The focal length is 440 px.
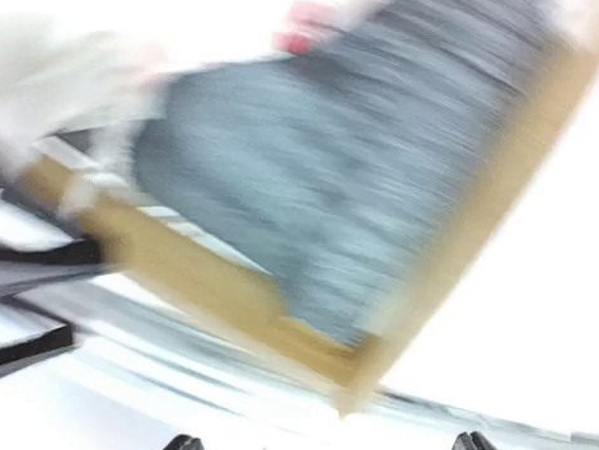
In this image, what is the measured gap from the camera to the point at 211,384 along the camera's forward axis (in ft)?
1.058

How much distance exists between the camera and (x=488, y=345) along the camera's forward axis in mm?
269

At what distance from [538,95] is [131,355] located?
1.093ft

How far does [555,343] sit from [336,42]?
242mm

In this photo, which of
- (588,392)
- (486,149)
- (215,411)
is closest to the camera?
(486,149)

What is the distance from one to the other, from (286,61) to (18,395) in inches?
18.88

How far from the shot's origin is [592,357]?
10.08 inches

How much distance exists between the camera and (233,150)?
0.643 ft

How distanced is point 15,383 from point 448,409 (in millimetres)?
450

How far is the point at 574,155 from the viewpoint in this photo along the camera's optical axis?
210 mm

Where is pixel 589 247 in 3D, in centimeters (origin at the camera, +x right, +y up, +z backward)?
(17.8, -1.3, -22.7)

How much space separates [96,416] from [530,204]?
0.423 metres

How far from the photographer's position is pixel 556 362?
26.4 centimetres

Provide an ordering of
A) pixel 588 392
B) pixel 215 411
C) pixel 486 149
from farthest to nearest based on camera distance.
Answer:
pixel 215 411
pixel 588 392
pixel 486 149

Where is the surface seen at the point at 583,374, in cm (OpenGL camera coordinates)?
(20.8, -11.1, -26.3)

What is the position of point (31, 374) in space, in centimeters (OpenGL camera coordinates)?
(-28.5, -15.3, -38.4)

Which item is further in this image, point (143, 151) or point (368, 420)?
point (368, 420)

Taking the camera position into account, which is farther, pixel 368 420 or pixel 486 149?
pixel 368 420

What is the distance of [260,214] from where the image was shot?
0.680 ft

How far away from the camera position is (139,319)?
316mm

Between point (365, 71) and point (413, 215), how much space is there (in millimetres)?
66

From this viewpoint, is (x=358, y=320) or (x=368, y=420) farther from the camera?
(x=368, y=420)

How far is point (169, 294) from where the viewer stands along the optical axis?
0.649ft
